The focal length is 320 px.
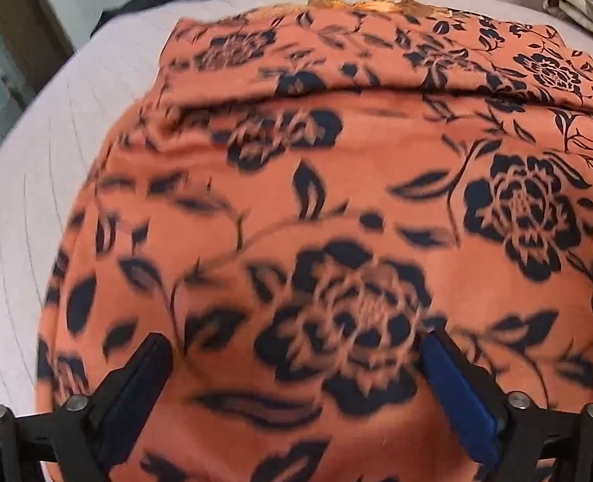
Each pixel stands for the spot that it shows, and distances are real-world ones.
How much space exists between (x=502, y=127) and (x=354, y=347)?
0.16m

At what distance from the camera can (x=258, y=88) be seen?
18.4 cm

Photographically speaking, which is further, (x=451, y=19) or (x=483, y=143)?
(x=451, y=19)

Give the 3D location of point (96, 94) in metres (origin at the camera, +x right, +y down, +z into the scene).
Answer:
(-0.244, -0.180, 0.301)

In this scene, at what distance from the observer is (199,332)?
11.1 centimetres

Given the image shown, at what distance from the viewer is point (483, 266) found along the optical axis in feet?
0.36

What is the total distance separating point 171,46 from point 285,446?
328mm

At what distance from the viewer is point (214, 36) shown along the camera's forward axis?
0.25 metres

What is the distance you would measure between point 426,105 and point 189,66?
0.615 ft

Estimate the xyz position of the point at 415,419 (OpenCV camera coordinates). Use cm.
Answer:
(3.9, 5.9, 8.8)

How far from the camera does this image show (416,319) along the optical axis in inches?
4.10

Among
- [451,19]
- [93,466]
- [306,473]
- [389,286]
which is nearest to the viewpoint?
[93,466]

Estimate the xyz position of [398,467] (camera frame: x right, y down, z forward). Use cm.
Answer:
(3.4, 7.5, 8.1)

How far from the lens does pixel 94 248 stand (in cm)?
13.6

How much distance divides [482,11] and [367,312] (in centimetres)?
48.7

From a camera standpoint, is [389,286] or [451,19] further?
[451,19]

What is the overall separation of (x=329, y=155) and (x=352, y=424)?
0.377 feet

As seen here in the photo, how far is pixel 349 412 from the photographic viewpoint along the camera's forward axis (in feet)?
0.30

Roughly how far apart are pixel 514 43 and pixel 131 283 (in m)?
0.39

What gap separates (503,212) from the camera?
0.12 metres

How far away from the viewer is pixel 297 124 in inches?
6.44

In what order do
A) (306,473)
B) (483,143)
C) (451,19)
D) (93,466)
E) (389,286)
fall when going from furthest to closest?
1. (451,19)
2. (483,143)
3. (389,286)
4. (306,473)
5. (93,466)

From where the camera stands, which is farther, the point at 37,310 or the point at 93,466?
the point at 37,310
